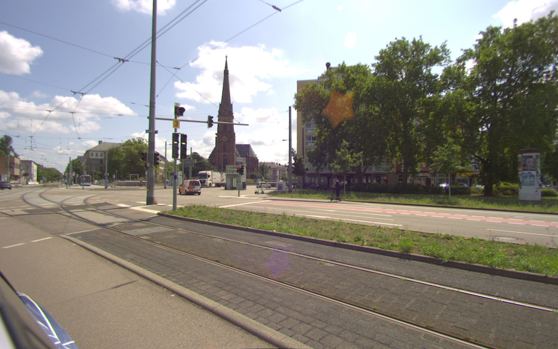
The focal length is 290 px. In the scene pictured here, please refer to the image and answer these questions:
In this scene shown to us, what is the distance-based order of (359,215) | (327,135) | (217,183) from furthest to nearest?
(217,183) → (327,135) → (359,215)

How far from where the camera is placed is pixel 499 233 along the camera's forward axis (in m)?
8.62

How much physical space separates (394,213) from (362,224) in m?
5.24

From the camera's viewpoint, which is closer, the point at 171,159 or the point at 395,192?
the point at 171,159

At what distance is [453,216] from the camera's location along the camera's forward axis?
13.9 metres

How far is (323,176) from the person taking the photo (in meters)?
61.4

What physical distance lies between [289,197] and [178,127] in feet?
63.2

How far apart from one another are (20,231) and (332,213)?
12346 millimetres

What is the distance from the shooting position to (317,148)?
54.0 m

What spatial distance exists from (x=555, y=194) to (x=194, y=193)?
42392 millimetres

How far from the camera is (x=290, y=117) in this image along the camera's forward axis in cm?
3466

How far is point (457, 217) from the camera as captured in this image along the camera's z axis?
43.6 feet

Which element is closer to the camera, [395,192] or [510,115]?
[510,115]

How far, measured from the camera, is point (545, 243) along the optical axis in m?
7.23

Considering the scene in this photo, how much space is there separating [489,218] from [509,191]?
2826 cm

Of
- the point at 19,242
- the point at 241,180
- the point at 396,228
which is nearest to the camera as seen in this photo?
the point at 19,242

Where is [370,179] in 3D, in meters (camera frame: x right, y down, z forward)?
(19.75, 1.23, 59.51)

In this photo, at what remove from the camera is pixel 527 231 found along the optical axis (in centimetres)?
922

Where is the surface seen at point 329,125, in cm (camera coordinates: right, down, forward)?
(788, -664, 4159)

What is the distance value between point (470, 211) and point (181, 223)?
16.5 meters

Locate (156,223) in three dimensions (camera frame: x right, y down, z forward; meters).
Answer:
(-4.36, 1.80, 10.66)

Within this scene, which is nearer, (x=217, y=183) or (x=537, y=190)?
(x=537, y=190)

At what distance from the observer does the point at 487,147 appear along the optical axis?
30871 millimetres
